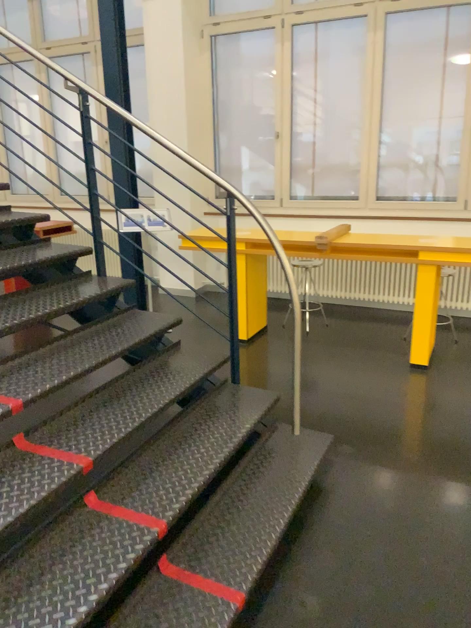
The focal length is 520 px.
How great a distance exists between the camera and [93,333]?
253 cm

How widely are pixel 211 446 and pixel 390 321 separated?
3015 millimetres

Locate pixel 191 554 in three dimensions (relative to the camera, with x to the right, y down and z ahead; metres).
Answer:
(-0.15, 0.87, 1.84)

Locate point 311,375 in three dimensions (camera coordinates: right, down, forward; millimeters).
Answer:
(544, 481, 3688)

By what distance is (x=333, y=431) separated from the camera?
293 centimetres

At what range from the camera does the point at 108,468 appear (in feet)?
7.27

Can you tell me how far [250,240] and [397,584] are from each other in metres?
2.83

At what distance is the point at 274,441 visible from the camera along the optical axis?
2.61 meters

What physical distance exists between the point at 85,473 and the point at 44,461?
1.12 ft

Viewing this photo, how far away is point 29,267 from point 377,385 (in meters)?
2.32

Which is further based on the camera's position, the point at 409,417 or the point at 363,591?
the point at 409,417

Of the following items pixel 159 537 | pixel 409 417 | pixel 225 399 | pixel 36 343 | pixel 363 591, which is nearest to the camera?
pixel 159 537

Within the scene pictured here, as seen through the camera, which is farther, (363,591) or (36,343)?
(36,343)

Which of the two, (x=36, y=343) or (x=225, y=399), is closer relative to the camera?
(x=36, y=343)

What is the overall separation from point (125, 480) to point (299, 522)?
77 centimetres

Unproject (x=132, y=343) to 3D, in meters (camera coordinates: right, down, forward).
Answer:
(-0.50, 0.18, 2.54)

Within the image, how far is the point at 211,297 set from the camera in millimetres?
2834

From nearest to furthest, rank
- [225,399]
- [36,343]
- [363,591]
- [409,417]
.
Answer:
1. [363,591]
2. [36,343]
3. [225,399]
4. [409,417]

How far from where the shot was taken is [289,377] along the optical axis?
3592 mm

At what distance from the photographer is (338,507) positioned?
90.7 inches

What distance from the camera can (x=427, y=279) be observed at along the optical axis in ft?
11.7

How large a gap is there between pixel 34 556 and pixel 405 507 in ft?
5.06

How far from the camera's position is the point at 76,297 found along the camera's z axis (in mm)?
2635
